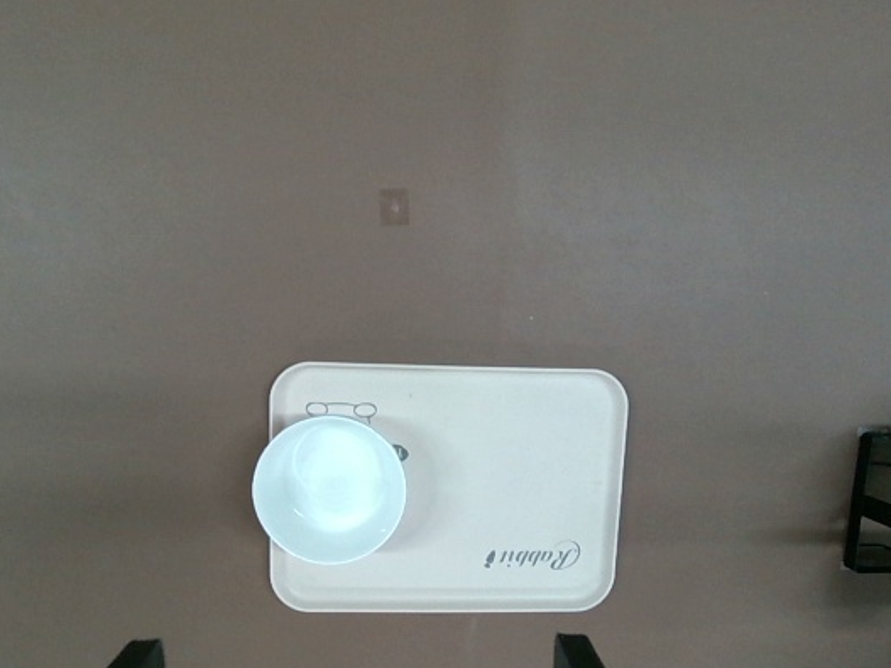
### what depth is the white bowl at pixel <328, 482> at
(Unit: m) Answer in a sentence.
The white bowl at pixel <328, 482> is at a depth of 0.55 m.

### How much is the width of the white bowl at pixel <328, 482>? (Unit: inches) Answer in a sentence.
The real-world width of the white bowl at pixel <328, 482> is close to 5 in.

